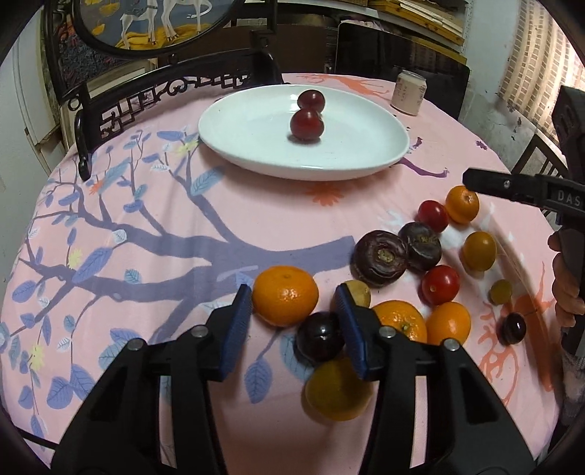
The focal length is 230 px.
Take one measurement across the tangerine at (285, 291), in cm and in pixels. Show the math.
Real size ≈ 3.6 cm
Edge pixels: (283, 327), (287, 265)
Apparent size = √((287 − 283)² + (327 − 265)²) = 62 px
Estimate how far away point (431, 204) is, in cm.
17.6
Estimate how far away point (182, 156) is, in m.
0.227
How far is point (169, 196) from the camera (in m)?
0.190
